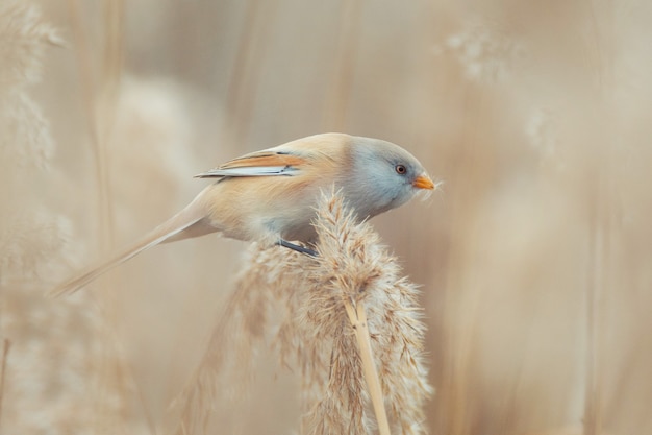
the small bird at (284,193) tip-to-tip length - 150 millimeters.
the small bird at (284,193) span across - 42 millimeters.
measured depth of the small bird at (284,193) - 424 millimeters.
